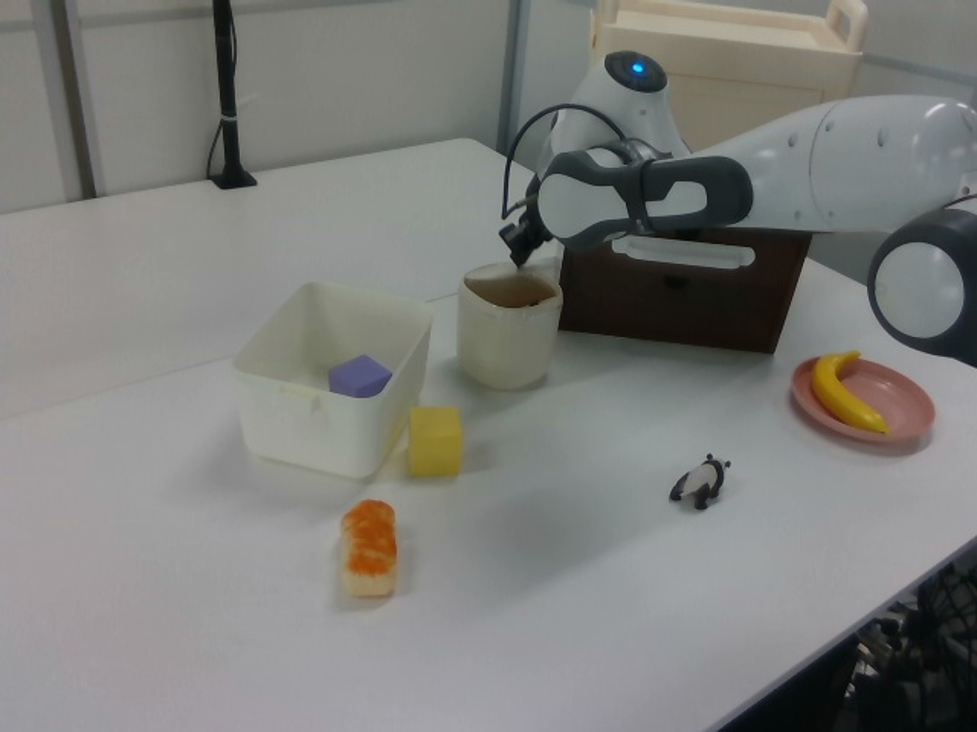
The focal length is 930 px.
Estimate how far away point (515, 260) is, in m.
1.243
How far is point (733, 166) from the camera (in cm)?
78.9
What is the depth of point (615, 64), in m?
0.956
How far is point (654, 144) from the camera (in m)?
0.957
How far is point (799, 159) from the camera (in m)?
0.762
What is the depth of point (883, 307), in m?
0.665
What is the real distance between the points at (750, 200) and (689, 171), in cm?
6.0
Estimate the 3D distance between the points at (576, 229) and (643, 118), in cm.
14.0
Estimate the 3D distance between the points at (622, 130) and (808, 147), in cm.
26.0
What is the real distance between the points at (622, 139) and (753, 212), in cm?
23.3
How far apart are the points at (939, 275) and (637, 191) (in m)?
0.306
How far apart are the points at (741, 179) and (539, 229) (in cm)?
40.7
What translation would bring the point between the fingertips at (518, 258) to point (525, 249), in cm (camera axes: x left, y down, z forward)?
-0.8, -0.6, -4.8
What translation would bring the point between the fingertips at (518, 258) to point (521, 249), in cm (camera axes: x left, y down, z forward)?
-0.2, -0.4, -6.8
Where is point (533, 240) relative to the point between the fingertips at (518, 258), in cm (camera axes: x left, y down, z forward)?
-1.7, -1.5, -7.3
